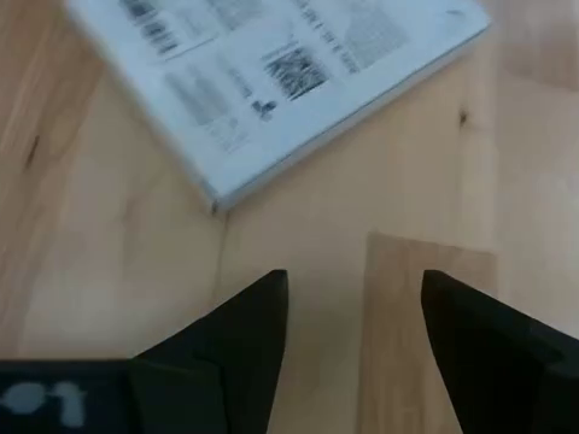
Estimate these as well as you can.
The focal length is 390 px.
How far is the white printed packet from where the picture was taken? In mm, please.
~109 millimeters.
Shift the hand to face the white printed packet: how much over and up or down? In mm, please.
Left by 29 millimeters / up by 57 millimeters.
